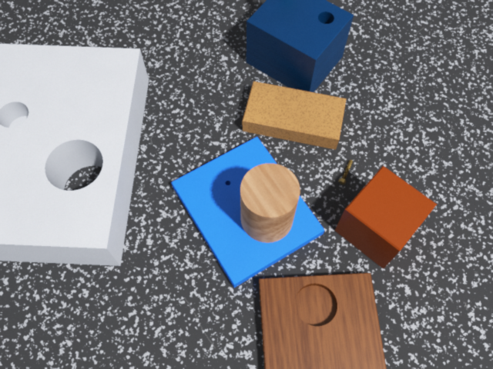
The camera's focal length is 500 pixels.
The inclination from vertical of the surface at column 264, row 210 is 90 deg.
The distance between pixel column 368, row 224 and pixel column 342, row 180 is 0.067 m.
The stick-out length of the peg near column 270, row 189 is 0.051 m.
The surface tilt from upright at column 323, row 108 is 90 deg.
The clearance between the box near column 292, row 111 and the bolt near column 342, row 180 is 0.015 m.
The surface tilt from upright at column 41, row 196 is 90 deg.
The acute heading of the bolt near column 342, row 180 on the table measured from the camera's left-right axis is 65 deg.
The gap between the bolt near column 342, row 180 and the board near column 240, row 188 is 0.035 m.
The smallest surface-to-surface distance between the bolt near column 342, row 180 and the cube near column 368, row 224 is 0.018 m.
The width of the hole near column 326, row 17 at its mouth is 0.013 m.
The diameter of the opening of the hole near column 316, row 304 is 0.030 m.
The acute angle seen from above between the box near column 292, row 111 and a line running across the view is 13 deg.
